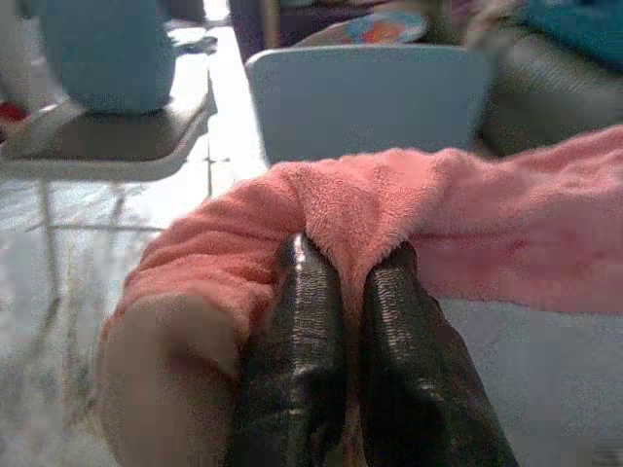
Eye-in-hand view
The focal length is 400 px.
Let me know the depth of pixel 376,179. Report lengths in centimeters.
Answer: 10.3 cm from the camera.
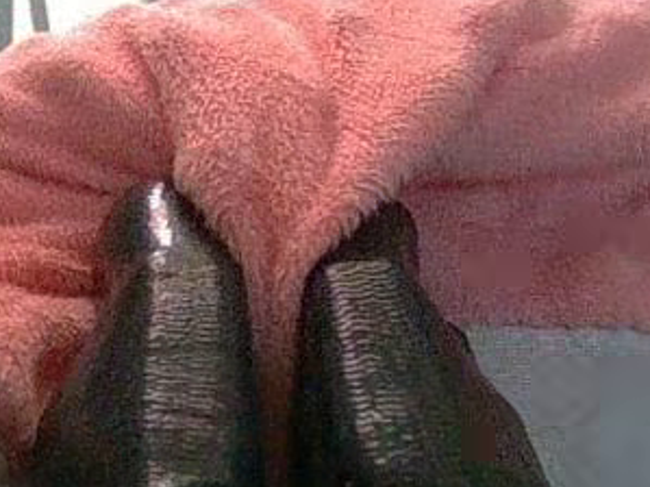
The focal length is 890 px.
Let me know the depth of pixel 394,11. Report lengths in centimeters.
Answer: 11.1 cm from the camera.
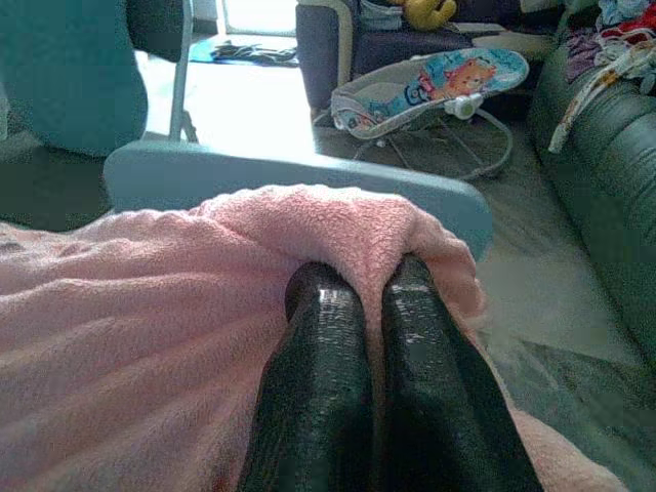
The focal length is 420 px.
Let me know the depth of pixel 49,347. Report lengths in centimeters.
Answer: 9.7 cm from the camera.
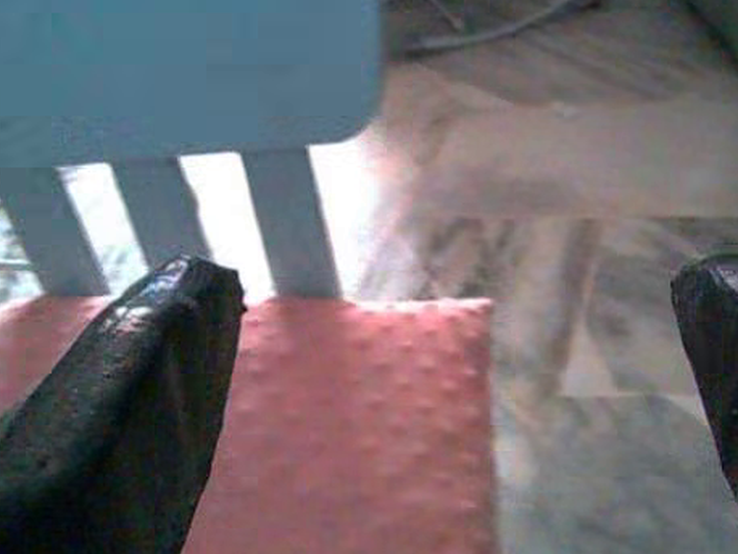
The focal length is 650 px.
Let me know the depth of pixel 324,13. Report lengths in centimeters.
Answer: 33.9 cm from the camera.
